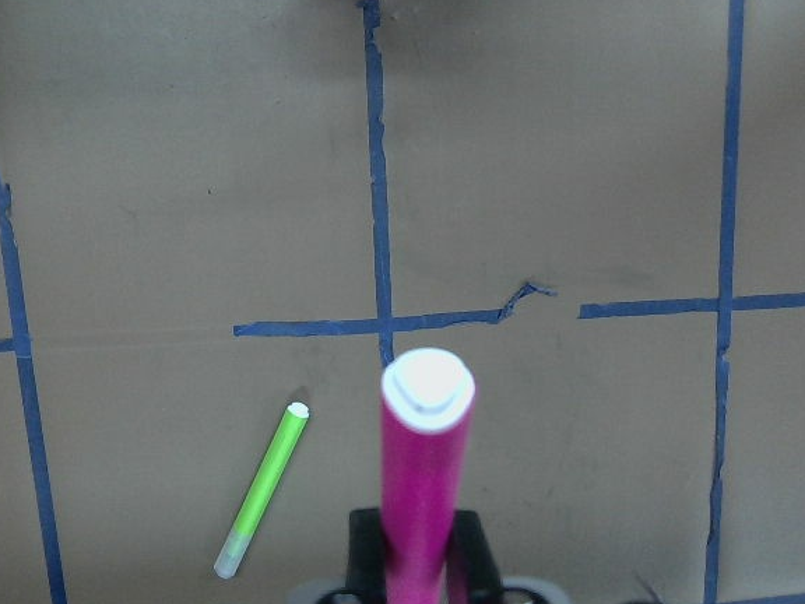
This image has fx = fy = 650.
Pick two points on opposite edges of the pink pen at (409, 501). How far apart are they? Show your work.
Actual size ≈ 1.5 cm
Edge pixels: (382, 501), (454, 501)
Apparent size = 454 − 382 = 72 px
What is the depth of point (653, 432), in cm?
46.4
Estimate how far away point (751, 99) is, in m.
0.43
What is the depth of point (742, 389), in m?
0.46
